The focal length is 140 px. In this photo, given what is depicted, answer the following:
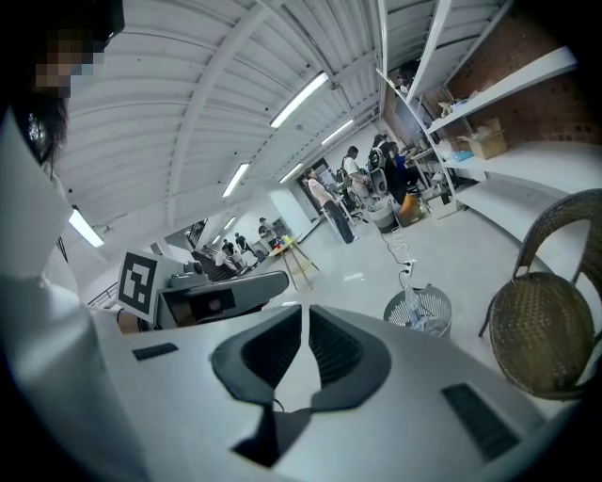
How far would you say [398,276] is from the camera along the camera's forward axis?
1171 millimetres

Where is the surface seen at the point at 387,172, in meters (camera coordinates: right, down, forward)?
(1.332, -1.078, 2.053)

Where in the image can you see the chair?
[541, 335]

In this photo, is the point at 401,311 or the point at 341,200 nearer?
the point at 401,311

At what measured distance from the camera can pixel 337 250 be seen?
104.21 inches

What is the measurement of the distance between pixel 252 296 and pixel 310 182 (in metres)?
2.428

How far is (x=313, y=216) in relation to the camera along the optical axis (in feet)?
18.227

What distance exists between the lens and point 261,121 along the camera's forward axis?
87.35 inches

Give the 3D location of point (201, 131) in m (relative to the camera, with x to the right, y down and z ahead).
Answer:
(-1.617, -1.639, 1.577)

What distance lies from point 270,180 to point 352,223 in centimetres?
353.5

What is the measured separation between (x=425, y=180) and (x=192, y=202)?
5426mm

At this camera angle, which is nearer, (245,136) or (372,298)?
(372,298)

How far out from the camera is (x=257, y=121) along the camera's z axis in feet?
7.108

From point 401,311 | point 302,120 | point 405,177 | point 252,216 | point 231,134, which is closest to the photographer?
point 401,311

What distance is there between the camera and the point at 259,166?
3.817m

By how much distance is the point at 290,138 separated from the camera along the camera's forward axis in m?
3.438

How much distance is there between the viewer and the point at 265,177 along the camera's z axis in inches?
189.64

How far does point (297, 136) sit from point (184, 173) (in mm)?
3039
